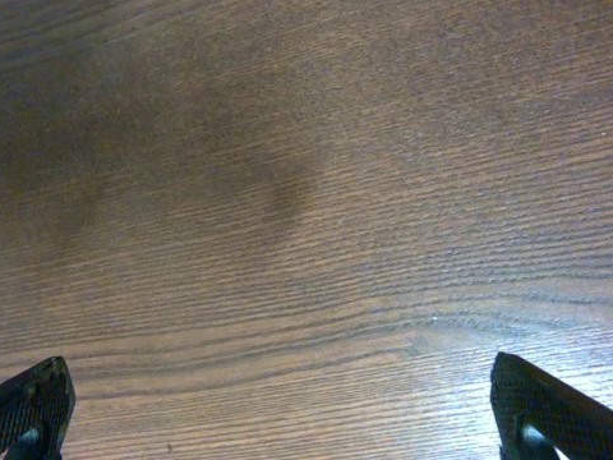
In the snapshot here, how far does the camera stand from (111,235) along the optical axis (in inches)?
7.42

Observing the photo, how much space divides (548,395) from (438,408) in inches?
4.43

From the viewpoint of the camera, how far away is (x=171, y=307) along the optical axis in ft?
0.616

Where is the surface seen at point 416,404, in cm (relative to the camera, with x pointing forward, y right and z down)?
(18.3, 4.7, 7.5)

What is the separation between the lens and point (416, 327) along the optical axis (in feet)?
0.597

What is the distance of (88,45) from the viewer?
0.187 m

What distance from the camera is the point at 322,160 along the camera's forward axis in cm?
18.3

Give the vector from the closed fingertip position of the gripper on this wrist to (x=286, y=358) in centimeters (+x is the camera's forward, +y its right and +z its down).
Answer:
(9.1, -0.1, 2.3)

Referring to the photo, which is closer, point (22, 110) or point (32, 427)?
point (32, 427)

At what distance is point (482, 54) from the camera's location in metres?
0.178

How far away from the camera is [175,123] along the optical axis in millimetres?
186

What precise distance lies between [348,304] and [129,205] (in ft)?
0.361

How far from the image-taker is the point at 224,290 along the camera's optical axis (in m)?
0.186

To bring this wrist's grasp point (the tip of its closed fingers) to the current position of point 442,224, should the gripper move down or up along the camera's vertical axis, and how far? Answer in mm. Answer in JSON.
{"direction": "up", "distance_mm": 37}

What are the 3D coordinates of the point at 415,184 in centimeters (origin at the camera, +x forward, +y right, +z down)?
(18.1, 4.6, -1.9)

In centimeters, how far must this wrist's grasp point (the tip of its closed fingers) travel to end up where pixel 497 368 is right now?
5.2

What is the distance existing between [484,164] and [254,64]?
10.8cm

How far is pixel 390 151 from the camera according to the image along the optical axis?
181mm

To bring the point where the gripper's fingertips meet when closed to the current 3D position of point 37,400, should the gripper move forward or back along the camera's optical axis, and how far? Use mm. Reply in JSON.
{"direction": "back", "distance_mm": 17}

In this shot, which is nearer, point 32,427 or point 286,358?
point 32,427

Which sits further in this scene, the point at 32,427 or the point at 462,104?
the point at 462,104

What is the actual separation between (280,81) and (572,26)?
0.396 ft

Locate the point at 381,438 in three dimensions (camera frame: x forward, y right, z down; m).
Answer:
(0.184, 0.032, 0.091)

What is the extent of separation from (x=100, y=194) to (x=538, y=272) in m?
0.196

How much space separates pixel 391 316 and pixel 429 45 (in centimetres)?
11.6
